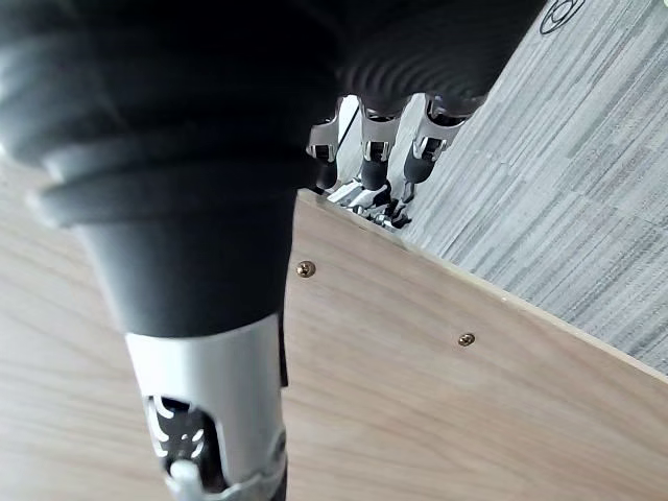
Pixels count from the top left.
### whether the spot at pixel (19,194) is farther from the viewer than the spot at pixel (571,75)
Return a boolean.
false

### In the actual world, the spot at pixel (571,75) is how far from the spot at pixel (511,206) (cm)?
51.8 cm

### What's the extra depth of the spot at pixel (511,206) beyond the spot at pixel (170,125) (cm)?
119.2 cm

### How far does the spot at pixel (623,317) lie from the point of view of this shot (cm)?
80.4 cm

### How far does the camera sit from the spot at pixel (245,430) (cm)?
6.4 cm

### camera to the spot at pixel (378,53) distance pls
In cm, please.
6.7 cm

